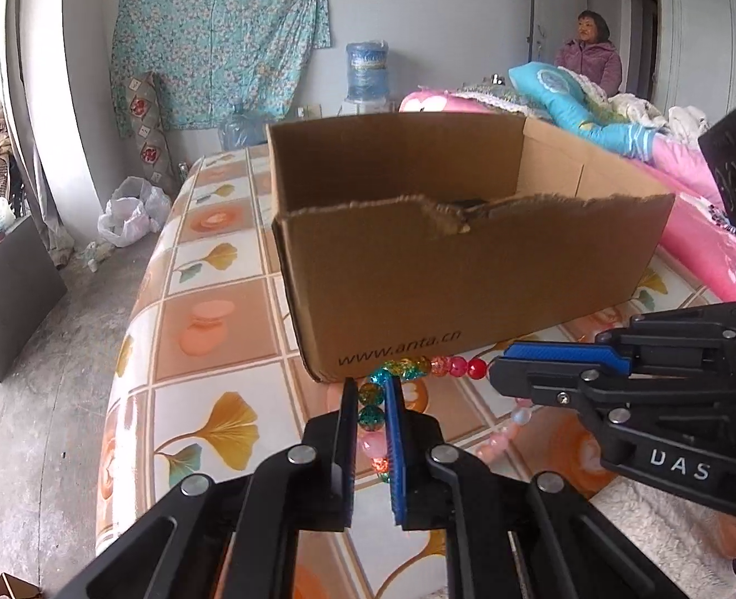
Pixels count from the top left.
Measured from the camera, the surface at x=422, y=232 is 0.150 meters away.
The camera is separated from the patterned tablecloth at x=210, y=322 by 0.240 meters.
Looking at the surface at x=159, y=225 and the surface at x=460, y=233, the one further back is the surface at x=159, y=225.
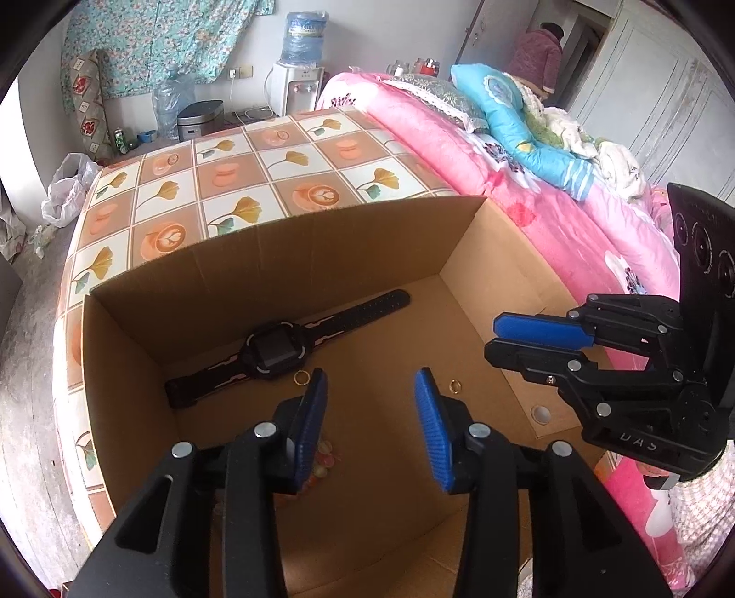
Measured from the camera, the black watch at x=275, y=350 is 0.205 meters away.
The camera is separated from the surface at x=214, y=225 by 0.272 meters.
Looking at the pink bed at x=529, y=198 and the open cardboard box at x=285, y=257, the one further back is the pink bed.
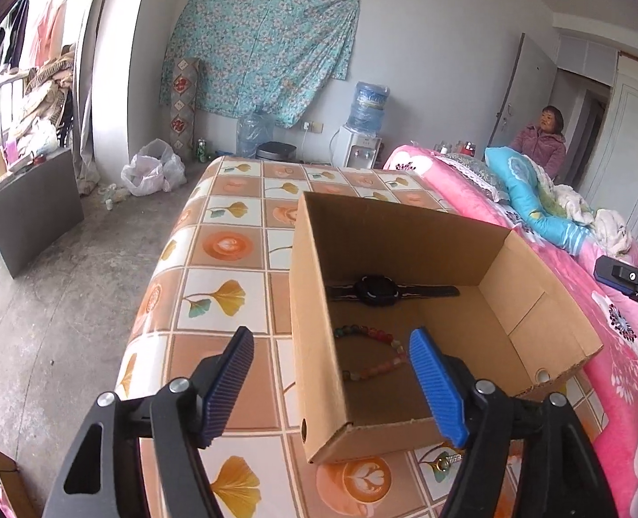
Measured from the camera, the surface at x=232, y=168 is 0.554 meters away.
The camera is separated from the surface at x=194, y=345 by 0.221 meters.
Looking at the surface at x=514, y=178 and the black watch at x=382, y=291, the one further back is the surface at x=514, y=178.
